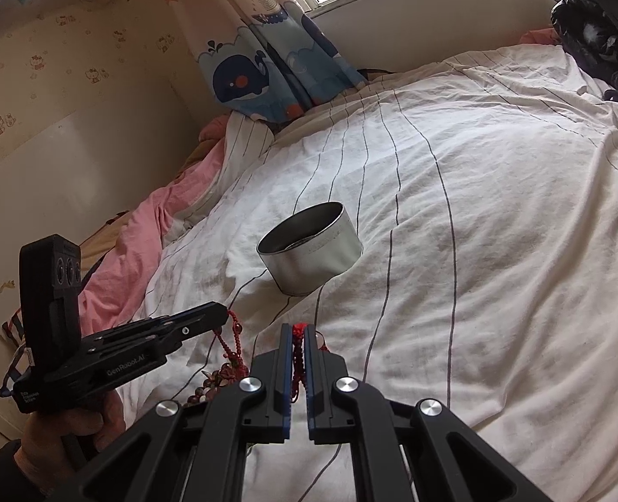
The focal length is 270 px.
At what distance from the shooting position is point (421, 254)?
0.640ft

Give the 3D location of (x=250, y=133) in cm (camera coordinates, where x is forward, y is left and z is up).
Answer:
(83.6, 19.6, 40.3)

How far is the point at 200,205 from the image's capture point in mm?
680

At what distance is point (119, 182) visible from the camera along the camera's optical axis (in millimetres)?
836

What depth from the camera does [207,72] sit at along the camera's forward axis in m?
0.83

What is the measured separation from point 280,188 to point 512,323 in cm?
46.1

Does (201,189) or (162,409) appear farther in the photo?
(201,189)

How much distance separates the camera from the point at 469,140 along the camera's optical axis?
0.953 ft

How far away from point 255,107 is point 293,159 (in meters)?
0.38

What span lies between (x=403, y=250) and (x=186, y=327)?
17.5 cm

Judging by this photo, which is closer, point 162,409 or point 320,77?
point 162,409

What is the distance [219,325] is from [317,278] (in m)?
0.09

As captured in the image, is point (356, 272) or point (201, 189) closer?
point (356, 272)

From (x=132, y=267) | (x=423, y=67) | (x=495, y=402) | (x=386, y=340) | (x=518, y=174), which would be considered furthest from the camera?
(x=423, y=67)

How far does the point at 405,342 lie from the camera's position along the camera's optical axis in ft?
0.52

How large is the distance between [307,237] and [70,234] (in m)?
0.89

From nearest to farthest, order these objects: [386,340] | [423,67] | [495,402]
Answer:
[495,402] → [386,340] → [423,67]

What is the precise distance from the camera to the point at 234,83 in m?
0.90

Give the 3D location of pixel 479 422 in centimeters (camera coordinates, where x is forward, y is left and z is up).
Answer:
(9.2, -8.6, -8.3)

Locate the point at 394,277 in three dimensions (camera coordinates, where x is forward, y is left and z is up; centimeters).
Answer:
(19.8, -6.6, -1.9)

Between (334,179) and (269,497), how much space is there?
16.20 inches

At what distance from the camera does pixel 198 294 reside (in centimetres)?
33.4

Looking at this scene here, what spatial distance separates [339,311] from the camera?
204 millimetres
